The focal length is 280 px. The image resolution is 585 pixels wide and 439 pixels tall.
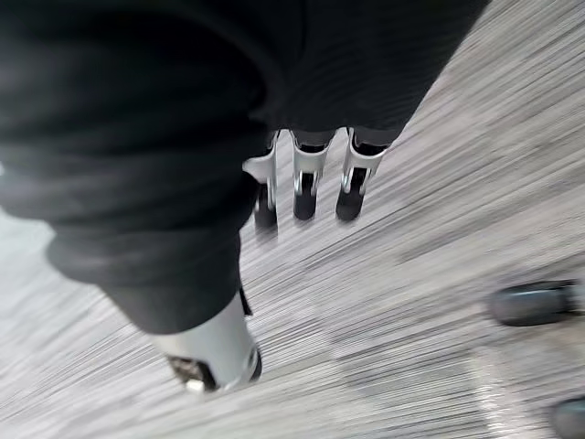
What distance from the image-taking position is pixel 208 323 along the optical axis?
0.064m

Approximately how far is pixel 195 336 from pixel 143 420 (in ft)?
4.401

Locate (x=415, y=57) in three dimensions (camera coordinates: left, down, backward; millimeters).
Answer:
(-32, -43, -68)

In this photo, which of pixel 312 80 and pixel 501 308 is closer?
pixel 312 80

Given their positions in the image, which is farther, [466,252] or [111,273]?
[466,252]

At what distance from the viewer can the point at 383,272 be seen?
0.609 meters

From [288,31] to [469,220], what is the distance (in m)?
0.592

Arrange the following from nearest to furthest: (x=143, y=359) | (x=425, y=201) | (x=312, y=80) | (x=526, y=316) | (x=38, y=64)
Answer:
(x=38, y=64) < (x=312, y=80) < (x=526, y=316) < (x=425, y=201) < (x=143, y=359)

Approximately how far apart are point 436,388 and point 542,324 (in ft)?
0.710

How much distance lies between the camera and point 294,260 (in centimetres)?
74.6

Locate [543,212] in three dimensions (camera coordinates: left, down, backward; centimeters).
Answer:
(-44.1, -3.1, -47.1)

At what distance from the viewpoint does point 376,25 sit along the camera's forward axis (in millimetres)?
57

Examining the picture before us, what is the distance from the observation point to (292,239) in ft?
2.492

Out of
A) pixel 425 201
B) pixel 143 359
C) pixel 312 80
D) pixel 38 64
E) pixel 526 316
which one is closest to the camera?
pixel 38 64

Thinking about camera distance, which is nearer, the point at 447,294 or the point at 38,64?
the point at 38,64

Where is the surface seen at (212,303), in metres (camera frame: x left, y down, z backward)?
(0.017, 0.017, -0.063)

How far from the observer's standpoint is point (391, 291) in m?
0.597

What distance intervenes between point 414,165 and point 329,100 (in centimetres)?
59.1

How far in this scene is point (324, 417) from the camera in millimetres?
657

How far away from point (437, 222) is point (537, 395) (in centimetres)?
32.8

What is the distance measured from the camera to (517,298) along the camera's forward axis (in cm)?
47.3

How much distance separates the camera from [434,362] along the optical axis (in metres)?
0.541

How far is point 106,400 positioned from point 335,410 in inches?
46.12
